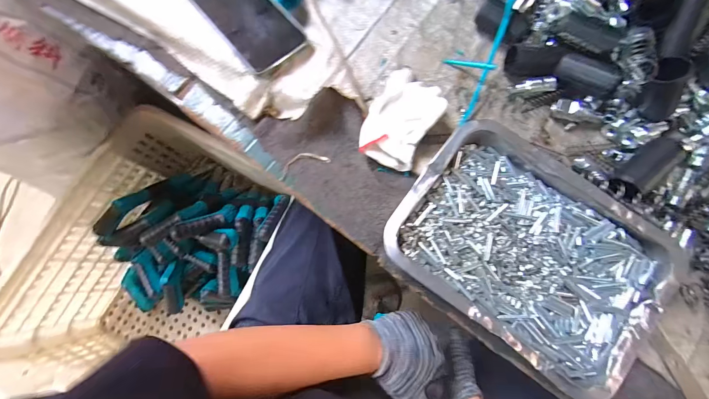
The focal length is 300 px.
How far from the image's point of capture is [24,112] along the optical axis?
1.610 feet

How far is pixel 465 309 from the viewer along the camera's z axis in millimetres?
299

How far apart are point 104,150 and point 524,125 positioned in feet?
2.574

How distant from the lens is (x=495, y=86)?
14.84 inches

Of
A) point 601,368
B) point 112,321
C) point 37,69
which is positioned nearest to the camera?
point 601,368

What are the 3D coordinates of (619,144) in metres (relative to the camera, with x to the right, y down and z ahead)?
(0.301, -0.062, 0.345)

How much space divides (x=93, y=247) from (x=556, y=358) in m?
0.931

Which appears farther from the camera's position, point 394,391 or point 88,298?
point 88,298

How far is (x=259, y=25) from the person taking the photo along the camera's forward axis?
0.338m

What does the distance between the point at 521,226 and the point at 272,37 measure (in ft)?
1.123

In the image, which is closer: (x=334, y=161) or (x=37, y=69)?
(x=334, y=161)

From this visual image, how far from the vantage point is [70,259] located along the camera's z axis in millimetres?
685

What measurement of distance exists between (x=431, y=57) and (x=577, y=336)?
1.144 feet

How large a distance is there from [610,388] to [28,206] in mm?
1472

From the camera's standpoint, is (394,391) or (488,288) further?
(394,391)

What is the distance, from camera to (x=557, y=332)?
0.295 meters

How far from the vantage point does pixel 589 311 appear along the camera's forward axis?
0.990 feet

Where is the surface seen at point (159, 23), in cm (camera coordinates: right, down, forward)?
(-23.0, -20.9, 36.1)

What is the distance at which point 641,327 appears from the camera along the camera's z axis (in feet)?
0.959

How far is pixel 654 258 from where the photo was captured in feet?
1.010

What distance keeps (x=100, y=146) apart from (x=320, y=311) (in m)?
0.589

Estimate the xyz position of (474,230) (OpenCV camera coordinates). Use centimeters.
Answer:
(13.0, 3.3, 32.9)

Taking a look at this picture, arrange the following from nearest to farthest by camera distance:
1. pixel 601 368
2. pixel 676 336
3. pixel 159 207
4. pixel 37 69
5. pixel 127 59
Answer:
1. pixel 601 368
2. pixel 676 336
3. pixel 127 59
4. pixel 37 69
5. pixel 159 207
